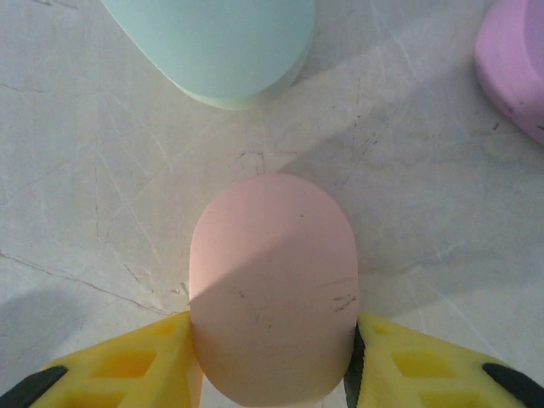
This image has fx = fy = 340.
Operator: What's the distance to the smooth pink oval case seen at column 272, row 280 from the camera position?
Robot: roughly 8.0cm
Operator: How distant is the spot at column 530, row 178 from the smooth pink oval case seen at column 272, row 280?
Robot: roughly 8.0cm
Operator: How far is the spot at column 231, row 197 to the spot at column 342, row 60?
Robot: roughly 5.1cm
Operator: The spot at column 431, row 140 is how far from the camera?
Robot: roughly 9.5cm
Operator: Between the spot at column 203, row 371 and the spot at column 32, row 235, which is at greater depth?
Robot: the spot at column 32, row 235
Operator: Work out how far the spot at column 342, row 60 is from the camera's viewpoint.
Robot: roughly 9.5cm
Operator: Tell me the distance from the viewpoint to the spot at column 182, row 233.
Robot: roughly 10.4cm
